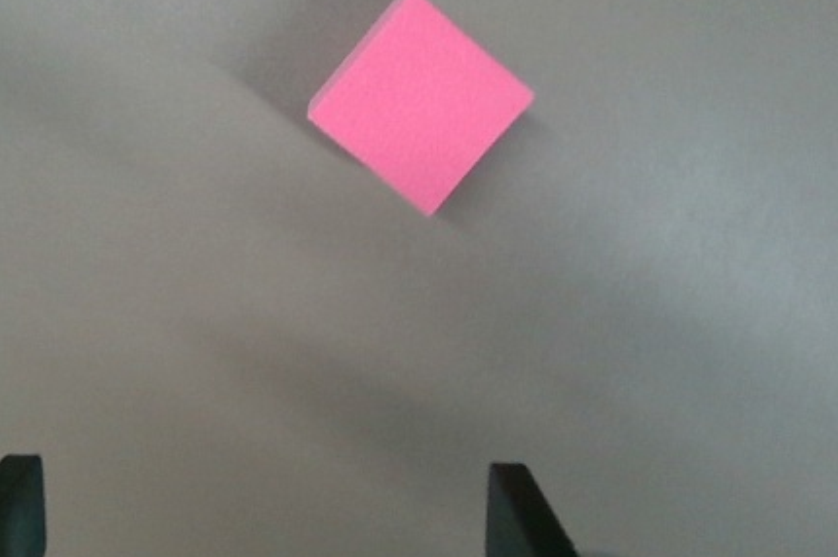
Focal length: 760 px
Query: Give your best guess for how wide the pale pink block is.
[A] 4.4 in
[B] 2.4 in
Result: B
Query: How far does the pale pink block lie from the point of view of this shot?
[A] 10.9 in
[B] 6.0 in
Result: A
